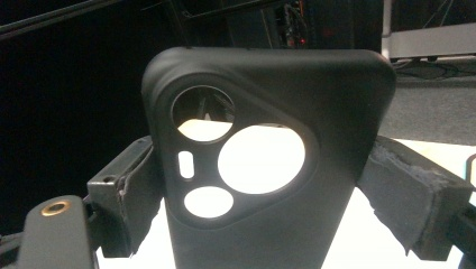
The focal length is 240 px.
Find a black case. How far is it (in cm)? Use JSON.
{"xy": [319, 92], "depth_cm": 7.3}
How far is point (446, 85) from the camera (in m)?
1.500
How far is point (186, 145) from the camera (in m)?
0.079
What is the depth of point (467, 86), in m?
1.431
